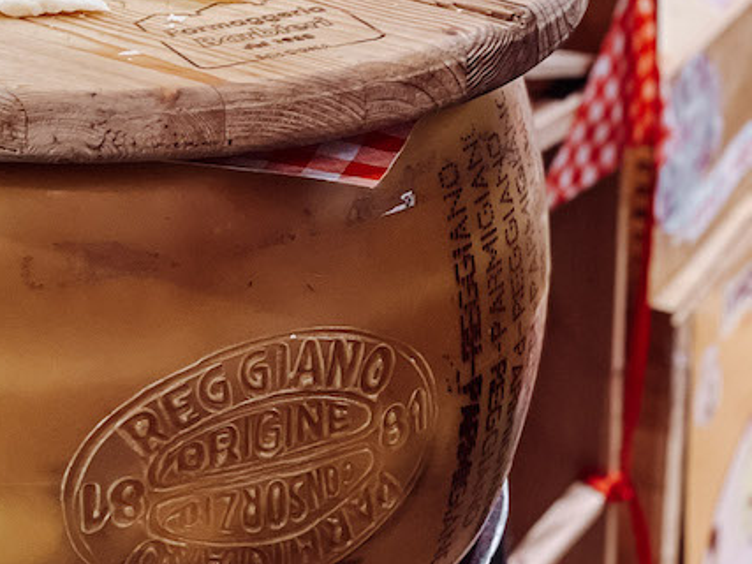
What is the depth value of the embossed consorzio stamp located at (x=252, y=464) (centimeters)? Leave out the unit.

123.8

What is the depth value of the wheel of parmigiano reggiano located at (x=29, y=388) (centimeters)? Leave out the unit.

121.5

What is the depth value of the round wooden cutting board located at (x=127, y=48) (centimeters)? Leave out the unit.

124.9

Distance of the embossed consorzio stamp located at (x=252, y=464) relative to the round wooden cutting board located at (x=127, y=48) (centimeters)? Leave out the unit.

18.1

